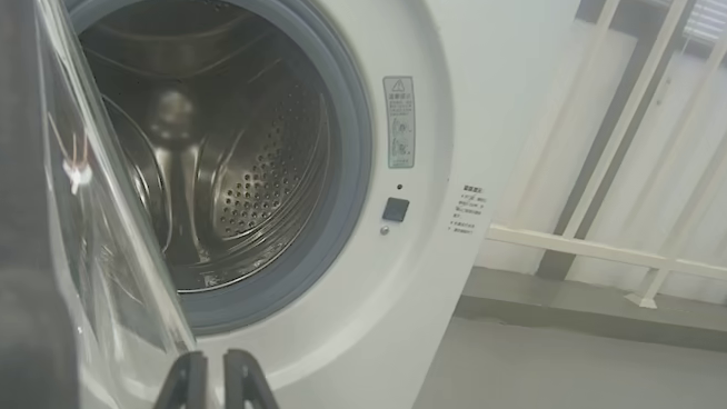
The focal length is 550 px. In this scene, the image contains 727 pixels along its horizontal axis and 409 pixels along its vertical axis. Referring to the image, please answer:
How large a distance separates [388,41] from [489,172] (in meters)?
0.147

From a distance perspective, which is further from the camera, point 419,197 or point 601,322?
point 601,322

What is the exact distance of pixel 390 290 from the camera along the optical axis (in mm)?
550

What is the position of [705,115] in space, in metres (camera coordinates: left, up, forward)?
(-0.762, 0.198, 1.479)

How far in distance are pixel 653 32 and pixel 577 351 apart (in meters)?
0.744

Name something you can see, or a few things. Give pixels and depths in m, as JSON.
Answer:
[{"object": "white railing", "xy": [686, 102], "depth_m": 1.480}]

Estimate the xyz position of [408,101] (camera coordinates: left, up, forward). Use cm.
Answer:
(-3.4, 8.5, 49.2)

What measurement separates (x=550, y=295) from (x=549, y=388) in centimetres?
40.7

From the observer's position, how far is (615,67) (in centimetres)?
150.0

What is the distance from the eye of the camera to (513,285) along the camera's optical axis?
160.7 centimetres

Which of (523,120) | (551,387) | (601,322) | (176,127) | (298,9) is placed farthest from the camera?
(601,322)

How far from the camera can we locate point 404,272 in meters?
0.547

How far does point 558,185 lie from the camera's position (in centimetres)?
160.8

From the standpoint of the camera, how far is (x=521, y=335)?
1452 millimetres

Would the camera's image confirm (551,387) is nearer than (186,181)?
No

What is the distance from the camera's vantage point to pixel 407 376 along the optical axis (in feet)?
1.920

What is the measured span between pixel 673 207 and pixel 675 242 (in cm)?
8.9

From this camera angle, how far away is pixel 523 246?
64.55 inches
